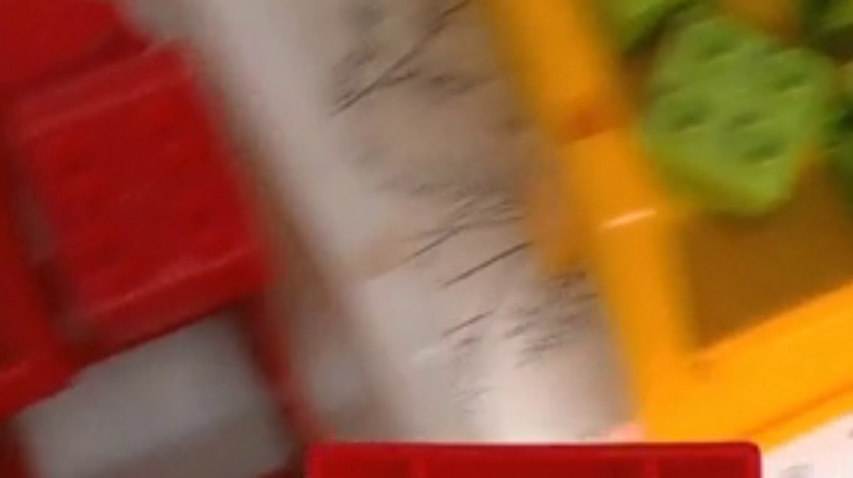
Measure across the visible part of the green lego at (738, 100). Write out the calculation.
Actual size ≈ 3.4 cm
Endpoints: (699, 199), (765, 37)
Apparent size = sqrt((765 - 699)^2 + (199 - 37)^2) = 175 px
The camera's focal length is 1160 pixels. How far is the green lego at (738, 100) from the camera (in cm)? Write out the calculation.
Distance from the camera = focal length * actual size / apparent size = 1160 * 3.4 / 175 = 22.5 cm
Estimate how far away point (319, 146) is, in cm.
16.5
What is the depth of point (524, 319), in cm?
24.3
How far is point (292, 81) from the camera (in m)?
0.17
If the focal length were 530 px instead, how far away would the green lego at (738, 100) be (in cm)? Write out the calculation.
Distance from the camera = focal length * actual size / apparent size = 530 * 3.4 / 175 = 10.3 cm
